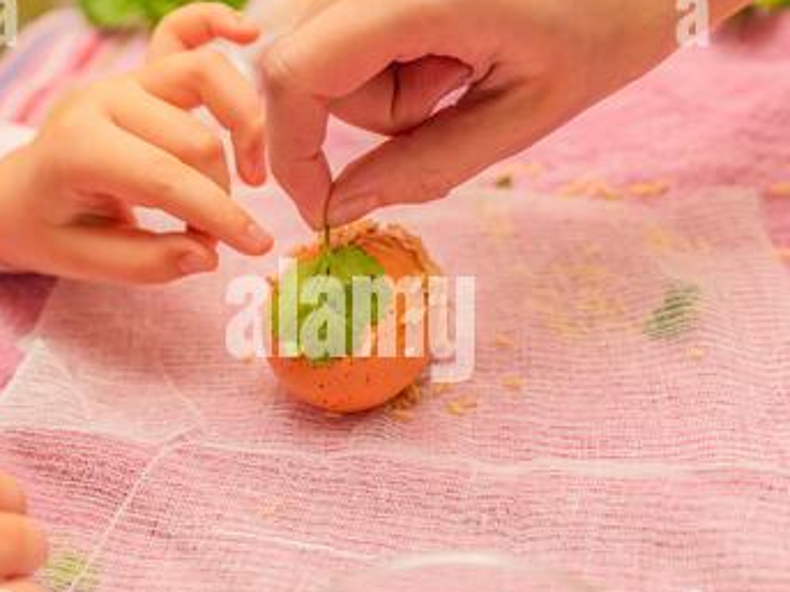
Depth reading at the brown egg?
About 46.4 centimeters

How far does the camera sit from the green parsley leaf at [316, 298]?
About 46.8 centimeters

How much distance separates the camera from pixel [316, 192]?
About 47.0 centimeters

